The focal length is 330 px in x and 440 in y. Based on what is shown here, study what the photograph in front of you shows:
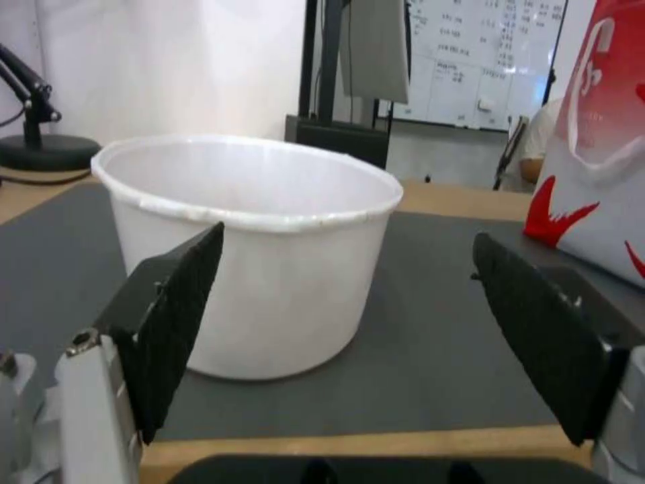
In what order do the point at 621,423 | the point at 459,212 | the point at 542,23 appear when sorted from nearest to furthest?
the point at 621,423
the point at 459,212
the point at 542,23

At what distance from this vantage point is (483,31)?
268.7 centimetres

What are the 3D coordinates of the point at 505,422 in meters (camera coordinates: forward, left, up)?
(0.215, -0.123, -0.089)

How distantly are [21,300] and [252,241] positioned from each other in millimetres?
208

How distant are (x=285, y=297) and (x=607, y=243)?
0.49 meters

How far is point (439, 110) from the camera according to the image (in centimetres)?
281.3

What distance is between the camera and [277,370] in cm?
22.2

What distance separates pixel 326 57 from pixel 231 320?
2.599 ft

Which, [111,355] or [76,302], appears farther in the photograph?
[76,302]

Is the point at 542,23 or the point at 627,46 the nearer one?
the point at 627,46

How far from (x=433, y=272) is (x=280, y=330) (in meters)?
0.24

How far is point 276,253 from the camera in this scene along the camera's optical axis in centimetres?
18.8

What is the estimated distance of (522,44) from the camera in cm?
276.2

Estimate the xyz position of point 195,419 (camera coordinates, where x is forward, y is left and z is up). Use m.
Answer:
(0.193, 0.076, -0.079)

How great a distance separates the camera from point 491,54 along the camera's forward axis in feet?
9.03

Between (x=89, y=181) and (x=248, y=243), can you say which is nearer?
(x=248, y=243)

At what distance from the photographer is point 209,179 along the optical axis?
0.35 meters

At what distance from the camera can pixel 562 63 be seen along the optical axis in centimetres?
284.2

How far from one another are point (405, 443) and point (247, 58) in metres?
0.71

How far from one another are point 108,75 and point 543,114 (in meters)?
2.21

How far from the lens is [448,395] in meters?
0.23

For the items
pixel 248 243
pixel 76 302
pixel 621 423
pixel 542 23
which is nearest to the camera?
pixel 621 423

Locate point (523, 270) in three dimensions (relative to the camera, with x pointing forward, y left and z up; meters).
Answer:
(0.095, -0.059, -0.006)
